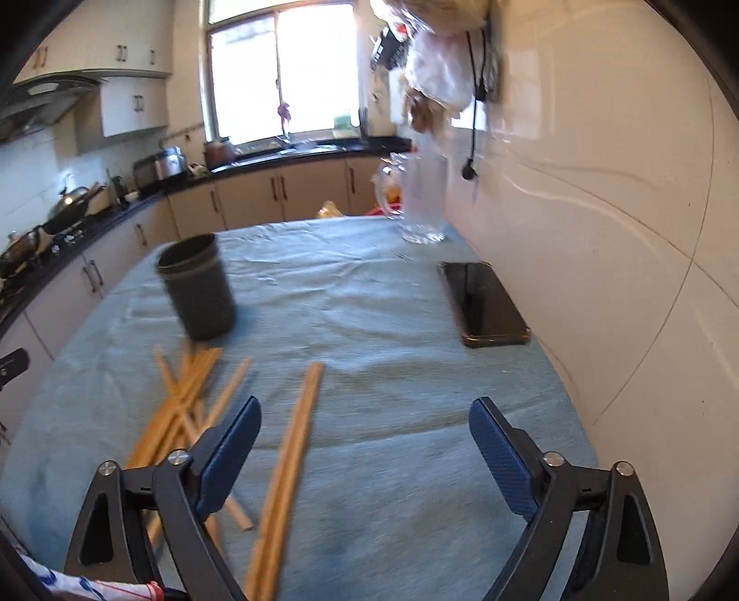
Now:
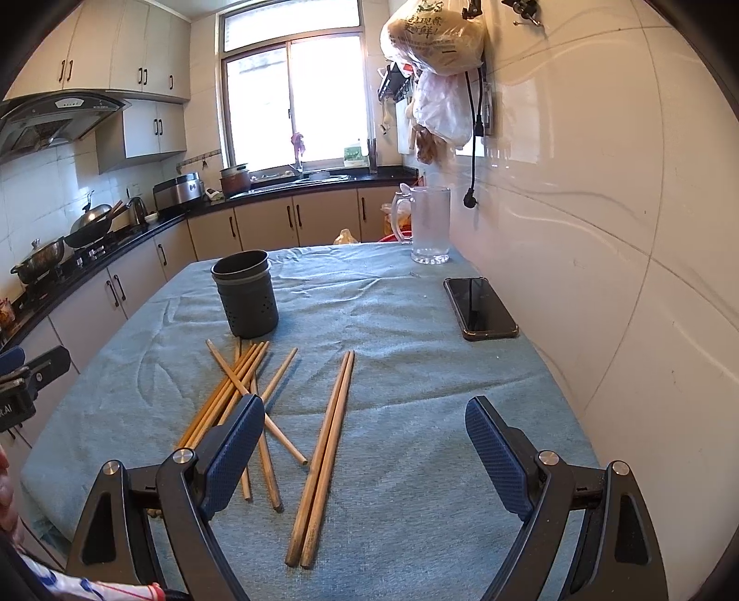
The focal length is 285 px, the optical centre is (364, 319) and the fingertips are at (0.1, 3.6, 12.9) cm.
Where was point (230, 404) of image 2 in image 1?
[170, 433]
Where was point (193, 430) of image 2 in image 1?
[135, 458]
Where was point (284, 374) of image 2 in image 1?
[235, 392]
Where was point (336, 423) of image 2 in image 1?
[292, 466]
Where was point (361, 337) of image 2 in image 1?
[333, 341]
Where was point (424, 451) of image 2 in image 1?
[403, 512]
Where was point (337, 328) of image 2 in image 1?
[304, 328]
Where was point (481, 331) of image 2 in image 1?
[484, 335]
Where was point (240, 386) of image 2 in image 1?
[182, 409]
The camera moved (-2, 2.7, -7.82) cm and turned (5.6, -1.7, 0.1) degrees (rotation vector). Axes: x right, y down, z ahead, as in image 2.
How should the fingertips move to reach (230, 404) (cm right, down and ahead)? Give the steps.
Same point in image 1: (170, 433)
Lens distortion: too large to triangulate
Estimated depth ≈ 25.4 cm
Right of the camera ≈ -13.5 cm
Down from the camera ≈ 8.6 cm
Offset = (right, down, depth) - fingertips = (-13.5, 8.6, 25.4) - (0.1, 3.6, 12.9) = (-13.6, 5.0, 12.5) cm
Would closing now pinch that exact spot? no
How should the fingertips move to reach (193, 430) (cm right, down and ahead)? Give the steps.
Same point in image 1: (135, 458)
Lens distortion: too large to triangulate
Estimated depth ≈ 22.6 cm
Right of the camera ≈ -16.7 cm
Down from the camera ≈ 10.8 cm
Offset = (right, down, depth) - fingertips = (-16.7, 10.8, 22.6) - (0.1, 3.6, 12.9) = (-16.8, 7.2, 9.7) cm
Would closing now pinch that exact spot? no
